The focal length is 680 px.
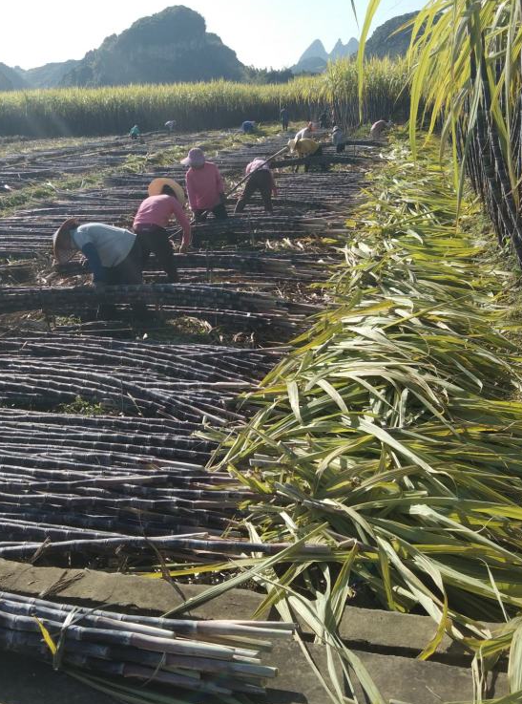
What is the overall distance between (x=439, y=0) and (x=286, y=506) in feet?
6.18

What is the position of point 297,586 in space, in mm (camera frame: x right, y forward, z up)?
(103, 2086, -682)

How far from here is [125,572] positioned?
87.5 inches

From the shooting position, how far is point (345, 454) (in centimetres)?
252

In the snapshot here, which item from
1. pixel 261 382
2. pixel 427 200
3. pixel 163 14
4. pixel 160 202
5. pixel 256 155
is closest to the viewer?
pixel 261 382

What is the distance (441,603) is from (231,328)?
2726 mm

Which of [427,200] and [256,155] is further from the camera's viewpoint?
[256,155]

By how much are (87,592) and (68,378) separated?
180 centimetres

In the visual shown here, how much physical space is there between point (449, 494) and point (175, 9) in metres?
73.7

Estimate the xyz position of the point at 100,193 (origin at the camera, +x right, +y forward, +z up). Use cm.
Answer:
(-217, 897, 214)

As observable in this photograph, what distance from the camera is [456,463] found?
2.49 metres

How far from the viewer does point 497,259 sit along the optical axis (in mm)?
4975

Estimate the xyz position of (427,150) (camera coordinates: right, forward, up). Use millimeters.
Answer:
(2702, 11051, 3287)

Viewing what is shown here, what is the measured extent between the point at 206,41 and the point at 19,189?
60.8 meters

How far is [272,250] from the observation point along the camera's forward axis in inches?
240

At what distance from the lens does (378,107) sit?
1853 cm

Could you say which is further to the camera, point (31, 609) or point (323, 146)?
point (323, 146)

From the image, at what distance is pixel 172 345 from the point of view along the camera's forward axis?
389 centimetres

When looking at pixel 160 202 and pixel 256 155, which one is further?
pixel 256 155

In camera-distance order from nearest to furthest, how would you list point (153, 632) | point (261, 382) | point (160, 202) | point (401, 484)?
point (153, 632)
point (401, 484)
point (261, 382)
point (160, 202)

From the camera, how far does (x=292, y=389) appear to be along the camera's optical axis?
287 cm

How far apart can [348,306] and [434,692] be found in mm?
2483

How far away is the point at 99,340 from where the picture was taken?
162 inches
